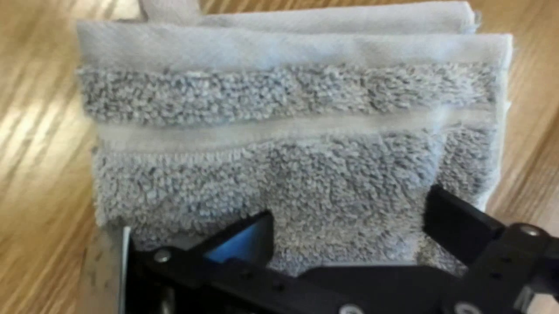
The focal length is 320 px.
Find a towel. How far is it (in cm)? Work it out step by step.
Position in the image: (305, 170)
Opposite edges: (98, 136), (503, 138)
Apparent size = √((503 − 98)² + (138 − 136)²) = 405 px
True size ≈ 16.6 cm
Distance from the camera = focal length × true size ÷ apparent size = 320 × 16.6 ÷ 405 = 13.1 cm
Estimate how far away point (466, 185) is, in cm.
14.4
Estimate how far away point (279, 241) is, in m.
0.14
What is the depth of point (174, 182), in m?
0.12
